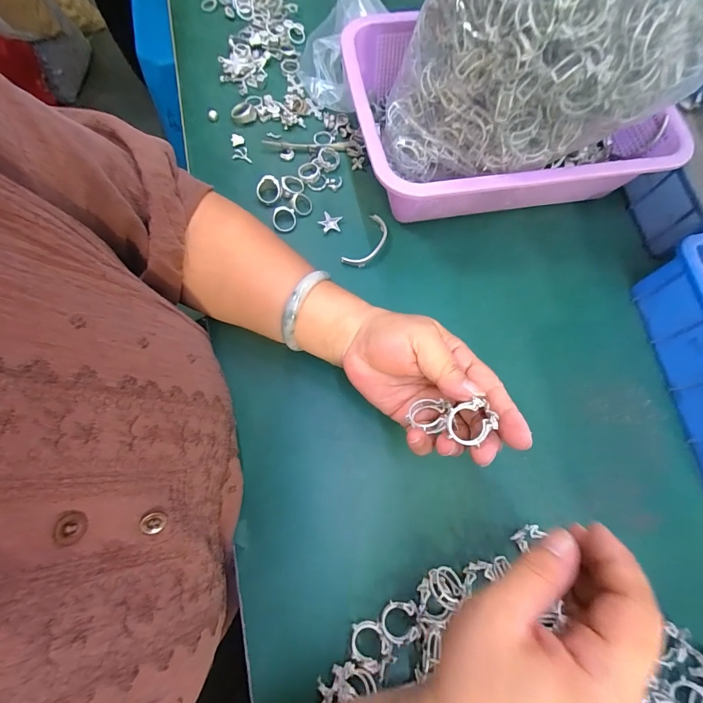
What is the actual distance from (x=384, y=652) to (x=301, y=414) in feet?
0.597

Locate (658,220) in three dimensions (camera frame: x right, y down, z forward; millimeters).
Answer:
(315, -134, 370)

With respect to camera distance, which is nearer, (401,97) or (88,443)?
(88,443)

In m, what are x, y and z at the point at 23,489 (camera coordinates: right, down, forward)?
(-0.137, 0.058, 0.151)

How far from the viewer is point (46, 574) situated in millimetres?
150

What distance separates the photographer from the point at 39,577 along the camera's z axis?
0.484ft

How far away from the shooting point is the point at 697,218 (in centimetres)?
33.7

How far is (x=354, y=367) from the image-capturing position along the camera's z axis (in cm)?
26.0

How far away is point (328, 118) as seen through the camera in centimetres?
41.5

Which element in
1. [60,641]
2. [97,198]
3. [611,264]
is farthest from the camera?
[611,264]

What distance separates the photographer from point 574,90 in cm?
24.5

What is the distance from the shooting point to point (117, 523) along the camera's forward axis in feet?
0.583

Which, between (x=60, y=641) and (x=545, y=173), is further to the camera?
(x=545, y=173)

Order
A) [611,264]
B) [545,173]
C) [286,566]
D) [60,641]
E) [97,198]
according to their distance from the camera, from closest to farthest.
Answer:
[60,641] → [97,198] → [286,566] → [545,173] → [611,264]

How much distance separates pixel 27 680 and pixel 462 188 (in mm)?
375

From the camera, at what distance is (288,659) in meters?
0.258

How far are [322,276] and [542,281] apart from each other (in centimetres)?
24.0

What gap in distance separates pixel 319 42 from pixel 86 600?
0.525m

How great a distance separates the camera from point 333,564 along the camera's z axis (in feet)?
0.915

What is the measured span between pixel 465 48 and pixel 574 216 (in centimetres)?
24.8

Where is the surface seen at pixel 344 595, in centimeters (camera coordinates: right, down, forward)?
(-0.6, 18.4, 27.2)

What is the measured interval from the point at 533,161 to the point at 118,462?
0.362 metres

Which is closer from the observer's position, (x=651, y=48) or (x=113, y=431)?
(x=113, y=431)
